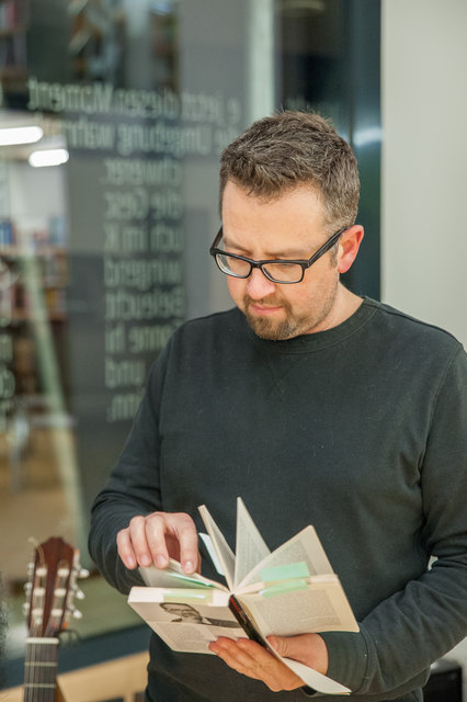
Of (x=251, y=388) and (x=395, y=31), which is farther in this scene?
(x=395, y=31)

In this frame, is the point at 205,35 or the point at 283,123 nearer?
the point at 283,123

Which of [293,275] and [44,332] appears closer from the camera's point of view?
[293,275]

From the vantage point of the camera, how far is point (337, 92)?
3131mm

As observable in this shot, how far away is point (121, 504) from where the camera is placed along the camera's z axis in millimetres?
1689

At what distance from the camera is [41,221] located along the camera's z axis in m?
2.89

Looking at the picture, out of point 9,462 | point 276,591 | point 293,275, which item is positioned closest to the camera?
point 276,591

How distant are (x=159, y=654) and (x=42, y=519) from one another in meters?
1.46

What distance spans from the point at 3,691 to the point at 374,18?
7.73 feet

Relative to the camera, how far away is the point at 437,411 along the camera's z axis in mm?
1476

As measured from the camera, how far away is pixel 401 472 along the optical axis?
58.2 inches

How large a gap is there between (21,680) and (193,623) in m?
1.77

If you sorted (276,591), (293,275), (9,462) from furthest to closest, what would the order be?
(9,462) → (293,275) → (276,591)

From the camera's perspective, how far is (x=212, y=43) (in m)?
3.12

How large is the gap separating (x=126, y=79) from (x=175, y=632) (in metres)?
2.11

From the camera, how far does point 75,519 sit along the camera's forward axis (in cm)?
307

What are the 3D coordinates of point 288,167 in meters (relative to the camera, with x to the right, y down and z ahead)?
(0.09, -0.29, 1.43)

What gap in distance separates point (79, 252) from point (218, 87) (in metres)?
0.78

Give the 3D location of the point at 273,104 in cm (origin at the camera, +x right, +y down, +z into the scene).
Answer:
(15, -90, 329)

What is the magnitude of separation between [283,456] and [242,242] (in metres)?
0.38

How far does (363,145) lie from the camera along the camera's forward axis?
2988 mm

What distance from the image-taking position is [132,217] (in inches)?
120

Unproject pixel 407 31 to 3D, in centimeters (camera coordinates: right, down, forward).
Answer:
(57, -104, 294)
